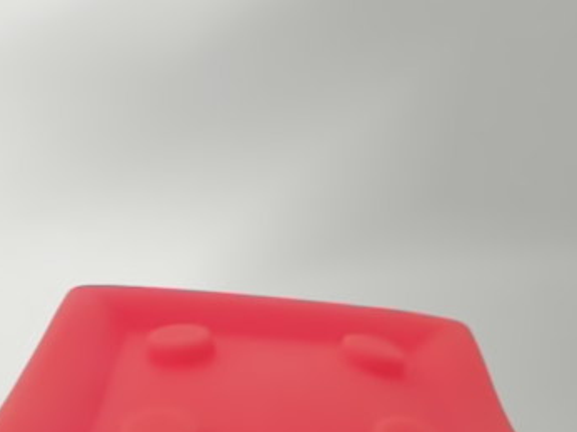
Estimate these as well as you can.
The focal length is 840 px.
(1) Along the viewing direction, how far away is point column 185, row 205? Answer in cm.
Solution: 21.3 centimeters
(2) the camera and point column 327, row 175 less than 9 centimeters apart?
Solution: no
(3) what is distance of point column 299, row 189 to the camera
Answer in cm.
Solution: 21.3 centimeters
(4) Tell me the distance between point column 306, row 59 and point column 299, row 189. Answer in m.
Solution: 0.031 meters
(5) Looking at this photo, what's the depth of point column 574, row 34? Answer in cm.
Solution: 20.7 centimeters
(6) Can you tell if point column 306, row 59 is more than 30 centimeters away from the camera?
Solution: no
